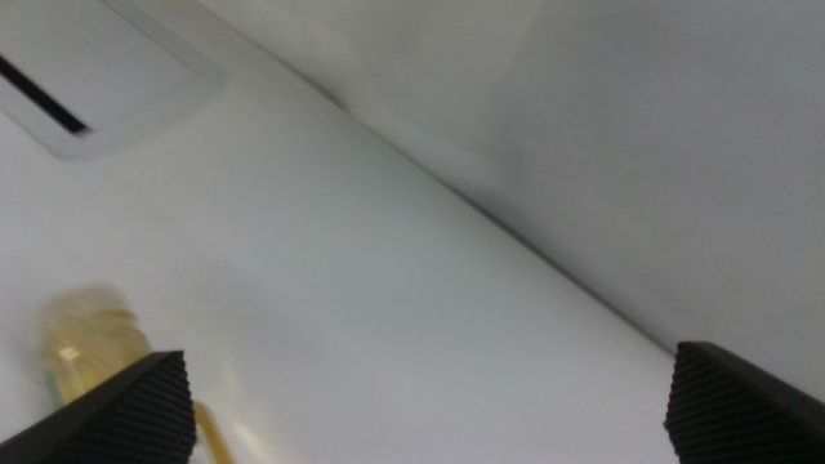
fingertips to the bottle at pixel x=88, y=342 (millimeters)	234
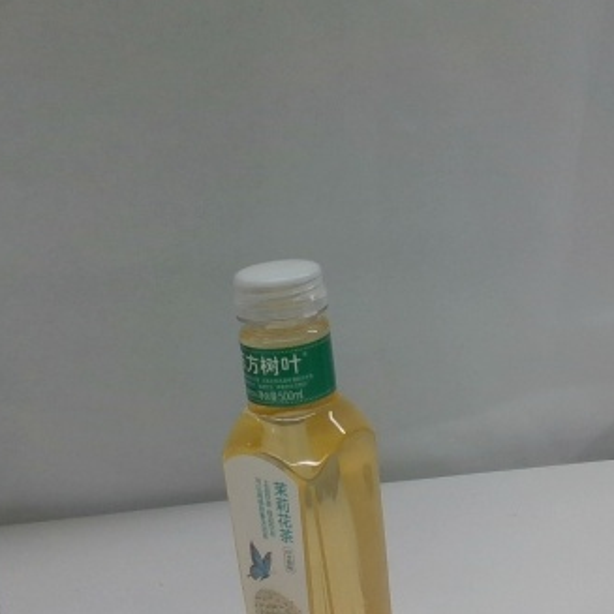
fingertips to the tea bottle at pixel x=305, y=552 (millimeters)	253
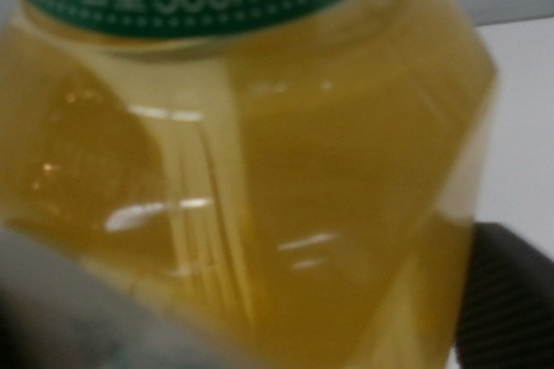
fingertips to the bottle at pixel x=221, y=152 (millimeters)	140
